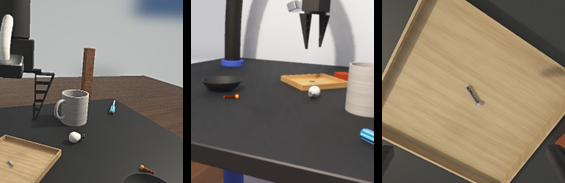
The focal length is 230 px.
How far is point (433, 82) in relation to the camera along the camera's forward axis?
0.200 metres

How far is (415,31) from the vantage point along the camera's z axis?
7.41 inches

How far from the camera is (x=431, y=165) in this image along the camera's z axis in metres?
0.227

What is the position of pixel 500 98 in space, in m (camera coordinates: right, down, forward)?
(0.025, 0.007, 0.207)

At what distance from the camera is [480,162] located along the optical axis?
22.5 cm

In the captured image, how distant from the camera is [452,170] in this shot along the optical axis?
21.4 centimetres

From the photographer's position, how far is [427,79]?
0.654 feet

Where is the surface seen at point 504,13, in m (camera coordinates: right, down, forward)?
(0.025, -0.063, 0.190)

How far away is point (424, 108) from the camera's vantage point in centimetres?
20.7

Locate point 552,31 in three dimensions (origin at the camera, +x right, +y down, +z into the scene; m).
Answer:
(0.066, -0.050, 0.195)

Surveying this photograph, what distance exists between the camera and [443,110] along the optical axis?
0.208 m

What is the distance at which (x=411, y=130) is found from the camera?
212 mm
